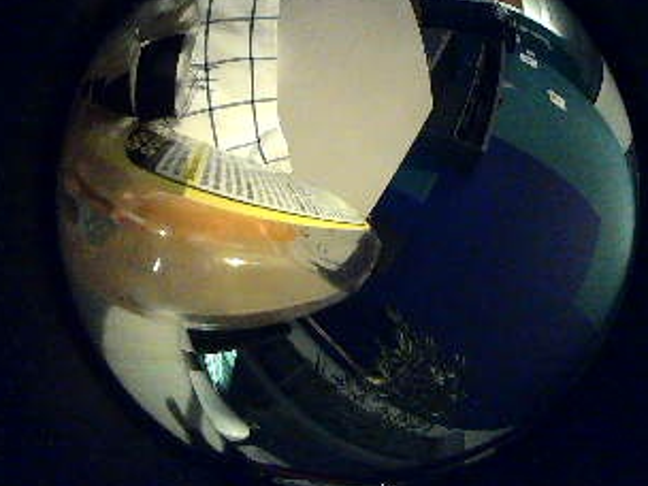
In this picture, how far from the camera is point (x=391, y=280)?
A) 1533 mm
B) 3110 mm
A)
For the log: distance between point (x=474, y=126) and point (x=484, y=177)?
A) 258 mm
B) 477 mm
B)
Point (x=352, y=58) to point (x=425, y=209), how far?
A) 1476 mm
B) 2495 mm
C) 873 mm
A)
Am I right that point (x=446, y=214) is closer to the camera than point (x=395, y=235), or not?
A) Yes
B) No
A)
